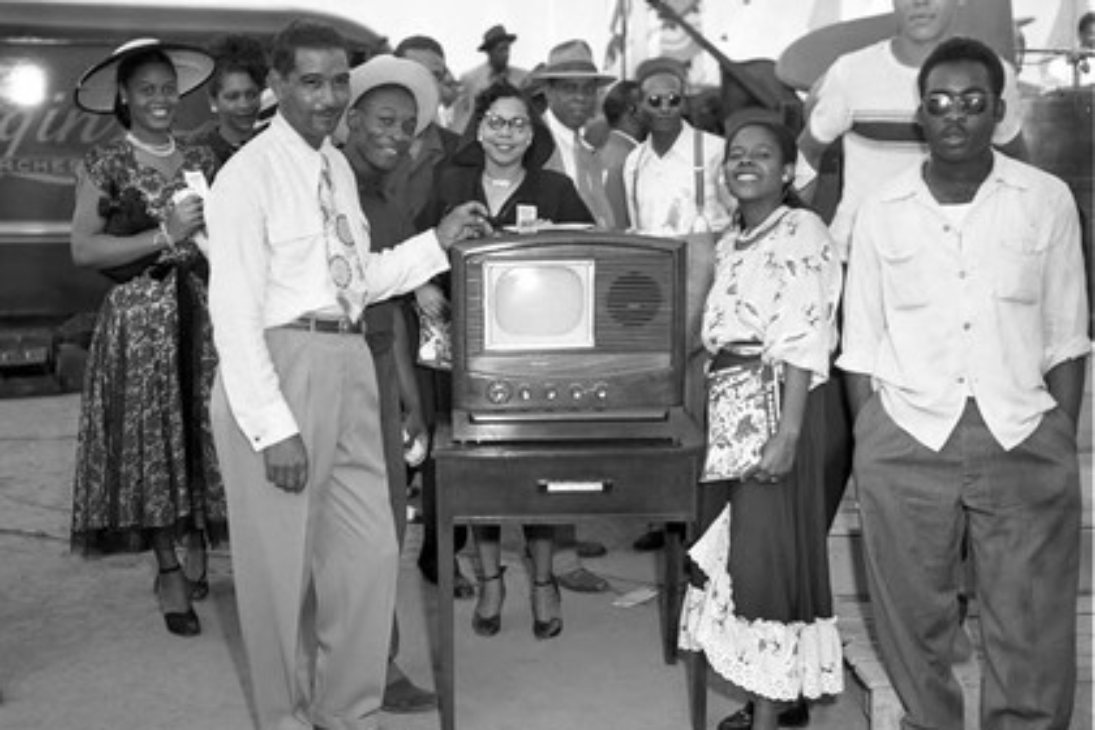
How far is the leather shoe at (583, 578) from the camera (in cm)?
514.8
